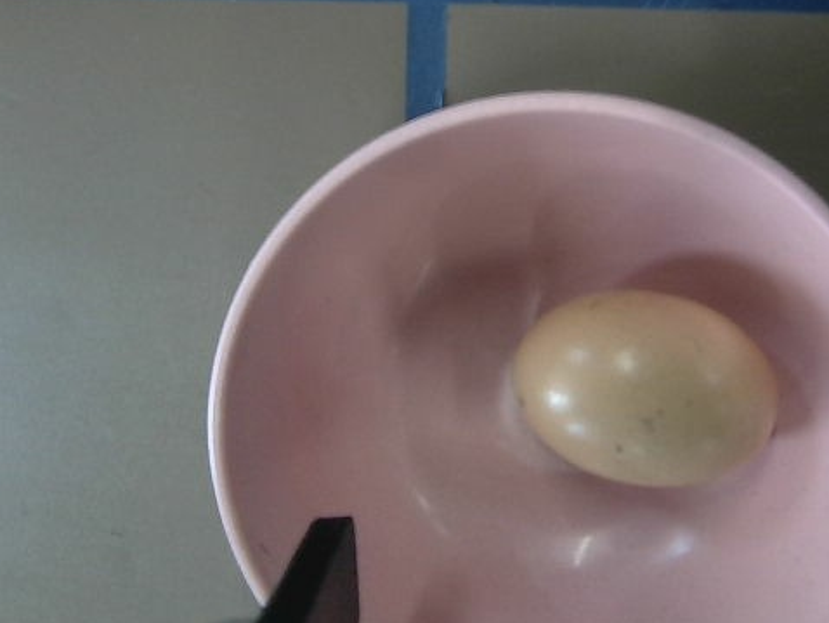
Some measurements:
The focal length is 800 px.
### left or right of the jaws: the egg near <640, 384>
right

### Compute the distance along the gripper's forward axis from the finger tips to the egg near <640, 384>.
10 mm

